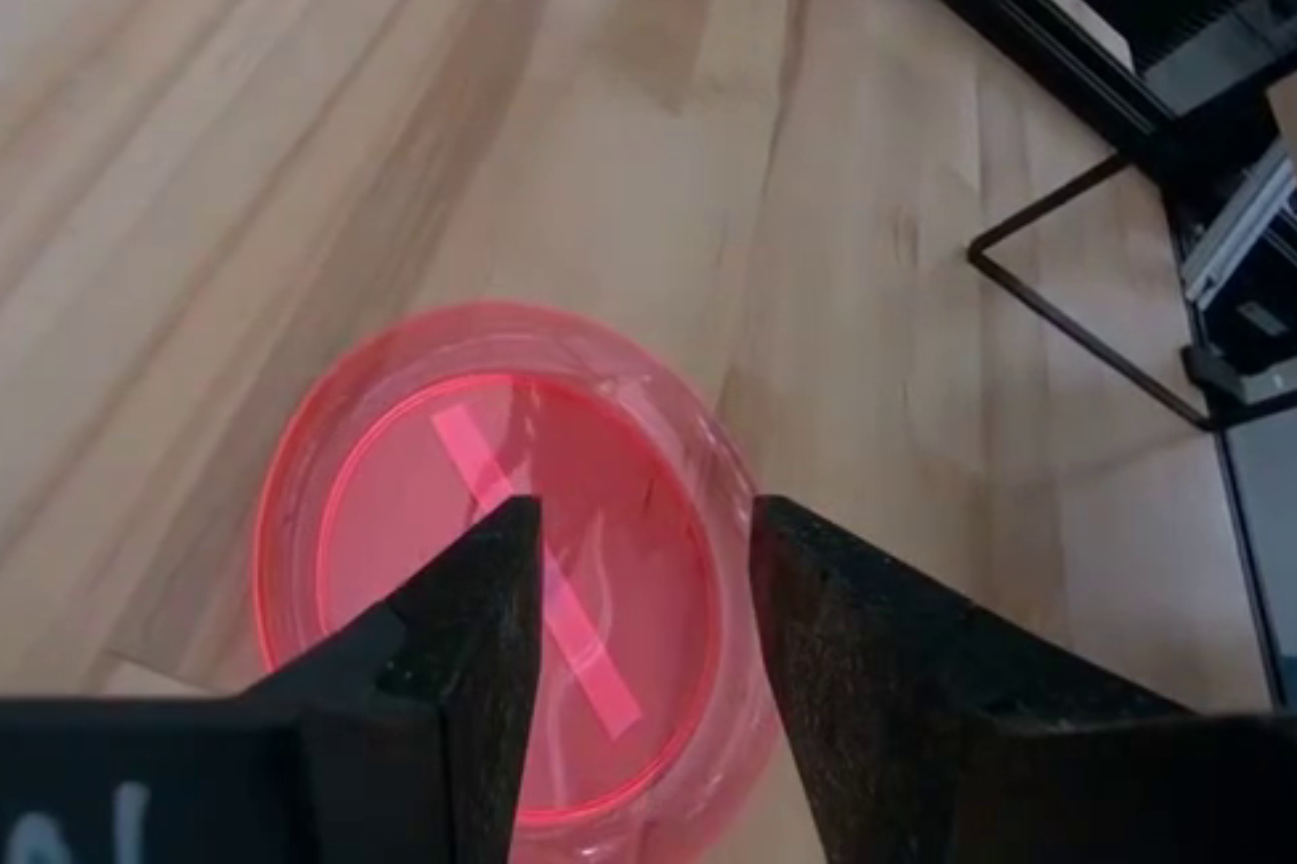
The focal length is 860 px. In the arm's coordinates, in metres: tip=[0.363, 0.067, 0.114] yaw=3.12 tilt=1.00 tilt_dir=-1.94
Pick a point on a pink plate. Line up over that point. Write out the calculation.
Pink plate: pixel (612, 530)
Spot straight below the gripper: (381, 719)
Offset right in the picture: about 0.061 m
Offset up in the picture: about 0.058 m
Picture right, in the arm's axes = (cos(yaw), sin(yaw)) = (cos(3.12), sin(3.12)) = (-1.000, 0.022)
Picture up, in the arm's axes = (-sin(yaw), cos(yaw)) = (-0.022, -1.000)
Move = offset right * picture right + offset up * picture up = 0.061 * (-1.000, 0.022) + 0.058 * (-0.022, -1.000) = (-0.062, -0.057) m
New position = tip + move = (0.363, 0.067) + (-0.062, -0.057) = (0.301, 0.010) m
Length of the move = sqrt((-0.062)^2 + (-0.057)^2) = 0.084 m
Lined up already (within 0.02 m)? 0.084 >= 0.02, so no
